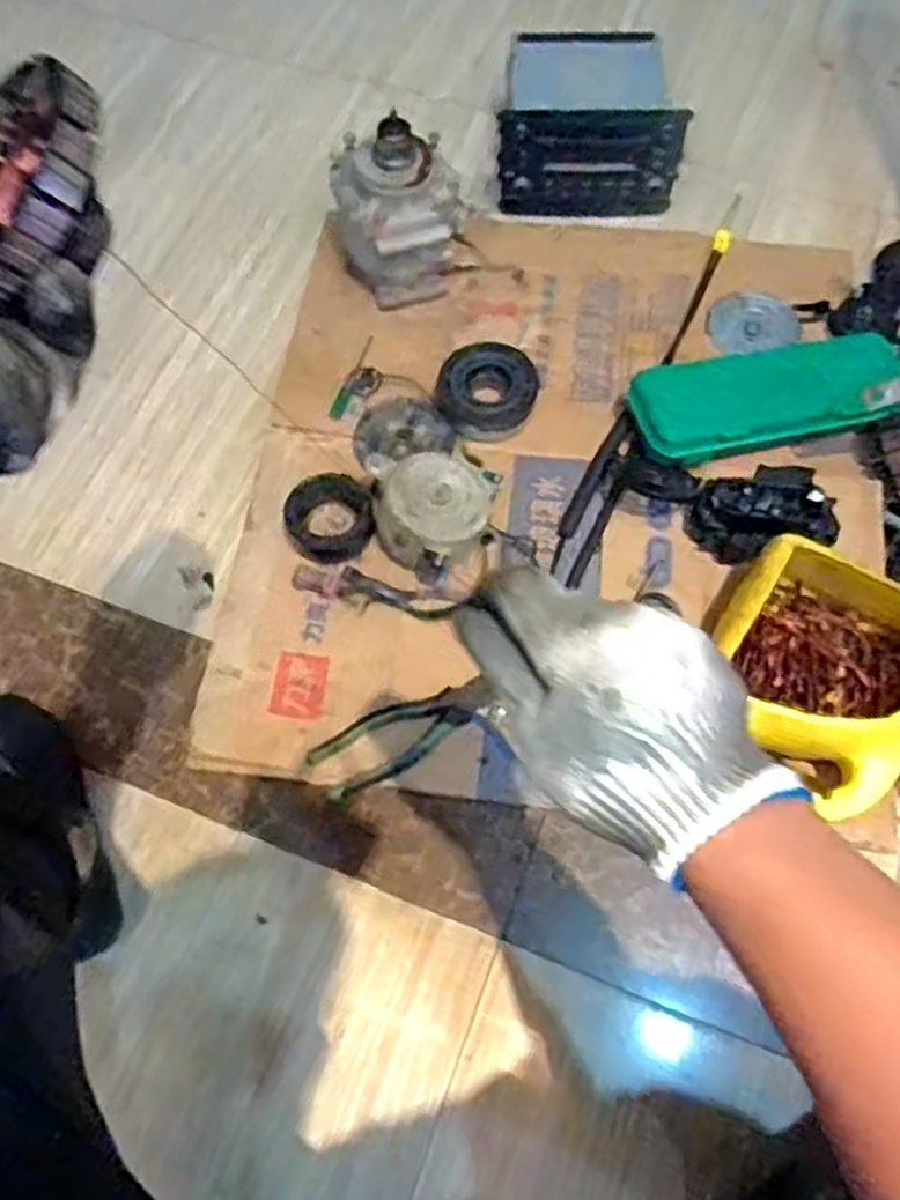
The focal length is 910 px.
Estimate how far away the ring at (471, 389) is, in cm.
93.5
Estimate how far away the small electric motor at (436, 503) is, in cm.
86.3
